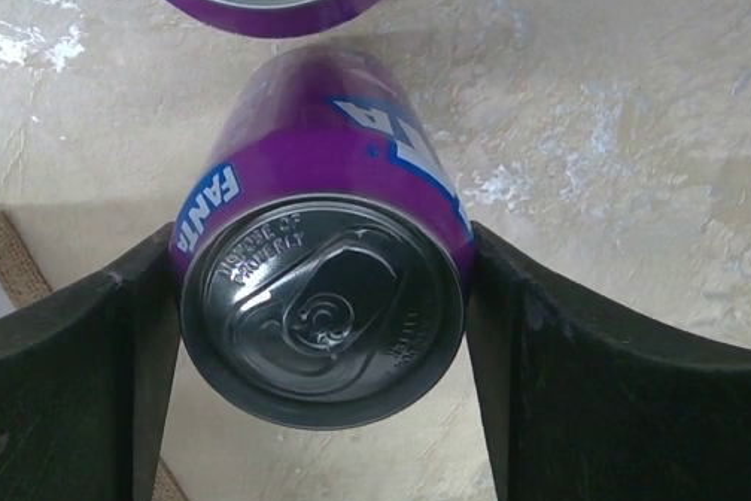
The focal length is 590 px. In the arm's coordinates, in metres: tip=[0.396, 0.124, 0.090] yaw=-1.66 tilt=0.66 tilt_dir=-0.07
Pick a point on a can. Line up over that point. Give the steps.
Can: pixel (319, 306)
Spot straight below the gripper: (324, 234)
Error right in the picture ≈ 0.001 m
Error up in the picture ≈ 0.003 m
Picture right, in the arm's axes = (cos(yaw), sin(yaw)) = (cos(-1.66), sin(-1.66)) = (-0.089, -0.996)
Picture up, in the arm's axes = (-sin(yaw), cos(yaw)) = (0.996, -0.089)
Move = error right · picture right + error up · picture up = 0.001 · (-0.089, -0.996) + 0.003 · (0.996, -0.089) = (0.003, -0.001) m
Goal = tip + move = (0.396, 0.124) + (0.003, -0.001) = (0.399, 0.123) m
Length of the move = √(0.003² + (-0.001)²) = 0.003 m
Lined up already (within 0.02 m)? 0.003 < 0.02, so yes
